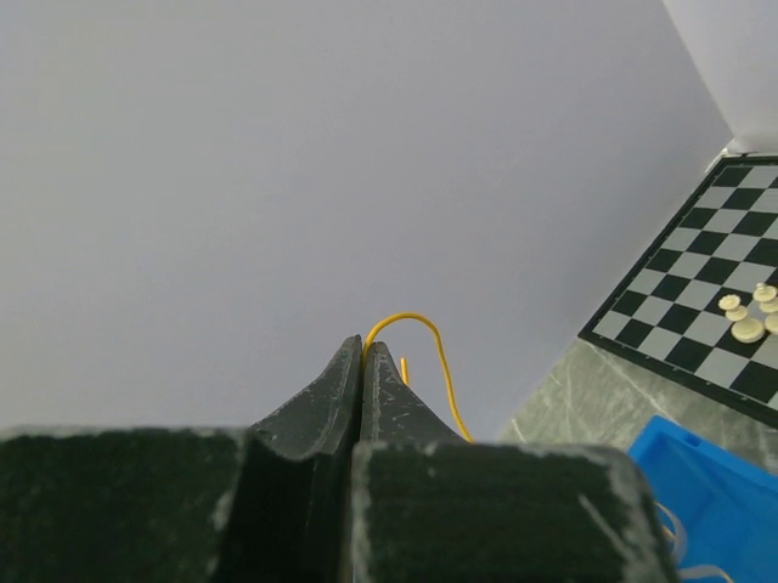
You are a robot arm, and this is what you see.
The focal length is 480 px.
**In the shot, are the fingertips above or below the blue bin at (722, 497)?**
Above

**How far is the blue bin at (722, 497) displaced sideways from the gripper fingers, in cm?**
Right by 29.4 centimetres

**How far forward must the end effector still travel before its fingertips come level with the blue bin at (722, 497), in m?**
About 0.046 metres

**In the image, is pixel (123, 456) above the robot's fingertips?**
No

